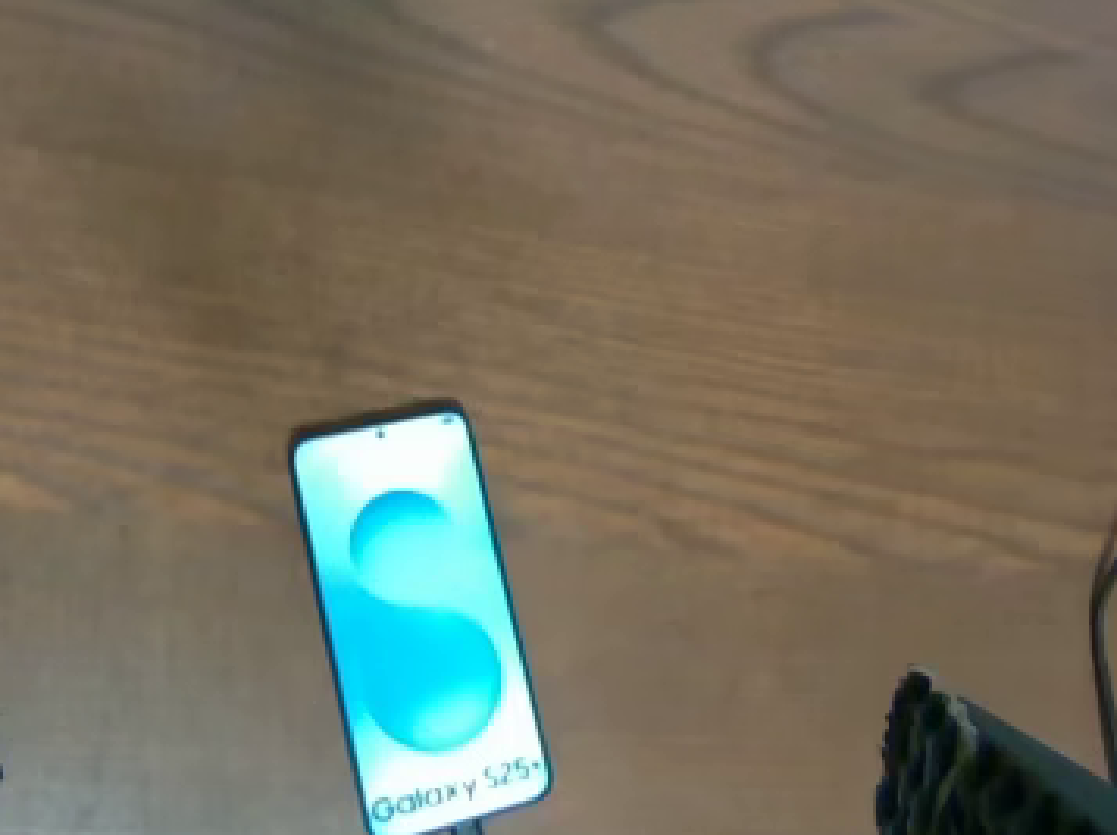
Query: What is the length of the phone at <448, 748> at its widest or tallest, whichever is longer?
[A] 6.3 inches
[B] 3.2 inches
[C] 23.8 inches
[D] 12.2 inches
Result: [A]
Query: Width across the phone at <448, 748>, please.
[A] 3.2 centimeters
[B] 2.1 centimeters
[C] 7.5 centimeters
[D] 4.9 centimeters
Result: [C]
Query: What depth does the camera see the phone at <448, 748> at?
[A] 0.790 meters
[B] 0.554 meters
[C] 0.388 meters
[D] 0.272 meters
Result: [C]
